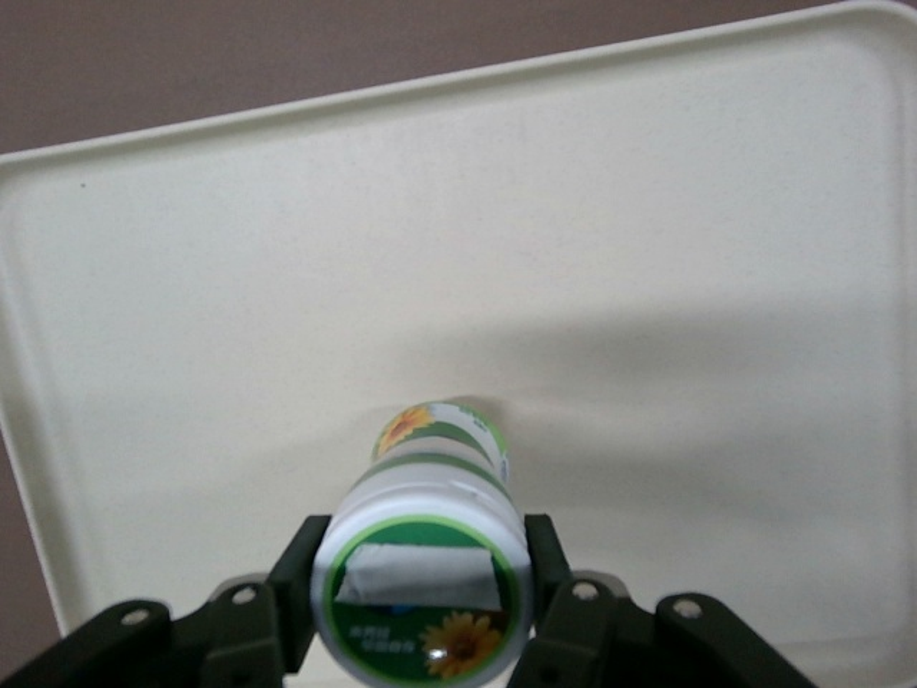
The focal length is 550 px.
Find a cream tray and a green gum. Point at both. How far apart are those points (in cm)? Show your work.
Cream tray: at (215, 287), depth ≈ 22.8 cm
Green gum: at (427, 495), depth ≈ 12.7 cm
Difference across the image ≈ 11.1 cm
Depth difference = 22.8 - 12.7 = 10.1 cm
Straight-line distance = √(difference across the image² + depth difference²) = √(11.1² + 10.1²) = 15.0 cm
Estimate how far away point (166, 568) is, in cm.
25.1
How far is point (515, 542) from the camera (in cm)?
12.5
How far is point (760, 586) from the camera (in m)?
0.235
